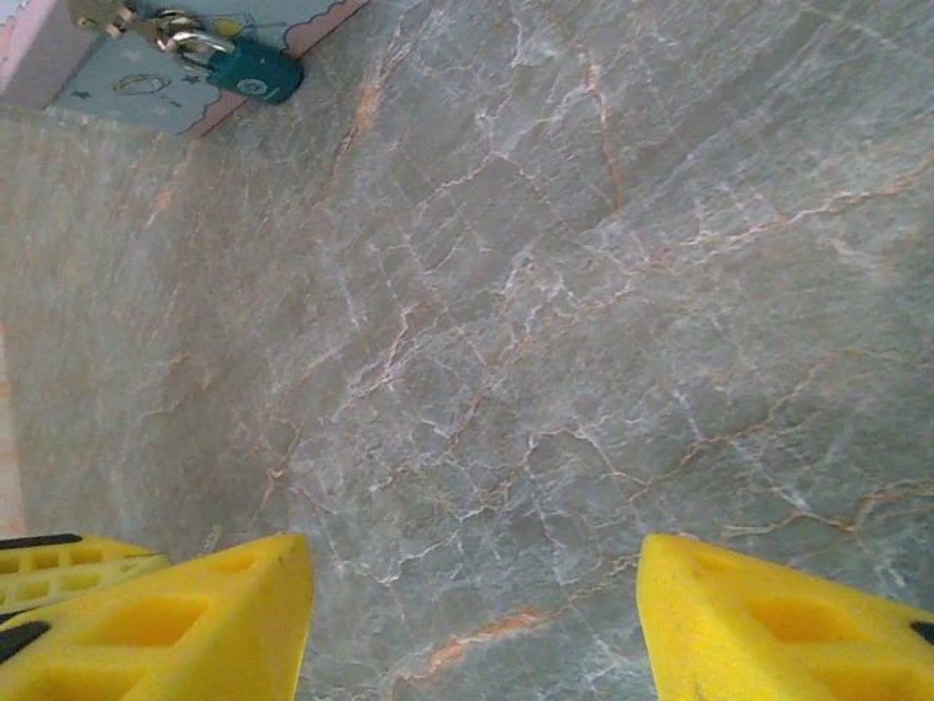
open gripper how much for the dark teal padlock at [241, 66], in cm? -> ~2.0 centimeters
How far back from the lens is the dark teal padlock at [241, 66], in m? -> ~0.198 meters
